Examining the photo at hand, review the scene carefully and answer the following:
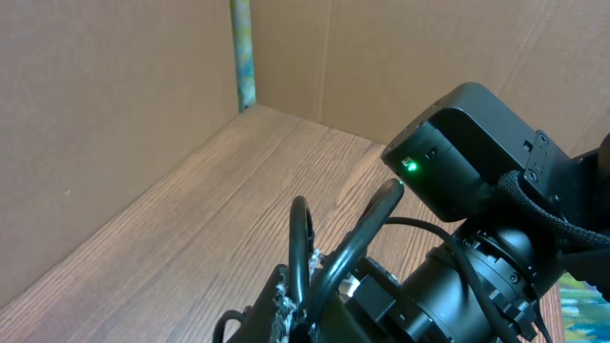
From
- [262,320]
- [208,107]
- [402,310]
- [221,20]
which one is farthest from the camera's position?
[208,107]

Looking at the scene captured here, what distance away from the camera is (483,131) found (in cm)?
15.5

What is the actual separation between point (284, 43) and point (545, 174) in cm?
71.9

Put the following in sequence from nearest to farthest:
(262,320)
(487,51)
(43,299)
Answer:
(262,320), (43,299), (487,51)

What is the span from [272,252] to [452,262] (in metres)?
0.435

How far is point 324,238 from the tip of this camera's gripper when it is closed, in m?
0.514

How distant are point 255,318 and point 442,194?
149 mm

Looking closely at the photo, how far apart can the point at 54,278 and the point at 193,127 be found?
393 millimetres

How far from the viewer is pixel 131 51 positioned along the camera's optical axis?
529 mm

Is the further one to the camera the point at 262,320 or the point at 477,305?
the point at 477,305

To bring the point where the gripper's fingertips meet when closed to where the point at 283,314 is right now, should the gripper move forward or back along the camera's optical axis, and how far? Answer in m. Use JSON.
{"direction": "back", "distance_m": 0.030}

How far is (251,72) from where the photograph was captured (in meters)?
0.879

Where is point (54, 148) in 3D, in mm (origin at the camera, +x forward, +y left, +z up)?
(471, 386, 37)

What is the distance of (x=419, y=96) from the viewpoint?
0.693 metres

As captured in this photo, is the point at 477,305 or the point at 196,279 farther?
the point at 196,279

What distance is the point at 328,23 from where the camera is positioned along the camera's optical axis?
27.12 inches

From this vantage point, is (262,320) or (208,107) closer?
(262,320)

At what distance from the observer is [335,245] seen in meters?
0.589

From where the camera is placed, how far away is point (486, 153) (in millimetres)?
160

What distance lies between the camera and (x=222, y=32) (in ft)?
2.360

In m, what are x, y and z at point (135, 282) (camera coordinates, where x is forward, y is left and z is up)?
(0.519, 0.287, -0.187)

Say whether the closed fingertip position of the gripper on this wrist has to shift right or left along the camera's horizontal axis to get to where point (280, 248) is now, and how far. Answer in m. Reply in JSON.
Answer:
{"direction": "left", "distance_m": 0.047}

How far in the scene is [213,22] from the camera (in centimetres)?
68.2

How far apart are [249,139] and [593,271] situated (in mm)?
742

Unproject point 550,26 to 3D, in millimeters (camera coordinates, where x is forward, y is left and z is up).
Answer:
(516, -411, 245)

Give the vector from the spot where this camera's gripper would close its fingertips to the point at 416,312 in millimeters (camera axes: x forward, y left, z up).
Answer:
(50, -53, -32)

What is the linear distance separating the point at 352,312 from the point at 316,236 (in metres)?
0.426
